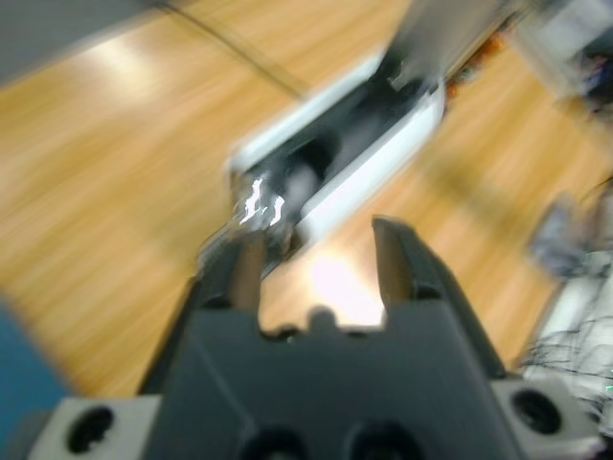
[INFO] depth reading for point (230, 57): 43.8 centimeters
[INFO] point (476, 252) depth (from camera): 49.3 centimeters
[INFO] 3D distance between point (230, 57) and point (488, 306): 57.6 centimeters
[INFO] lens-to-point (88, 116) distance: 36.4 centimeters
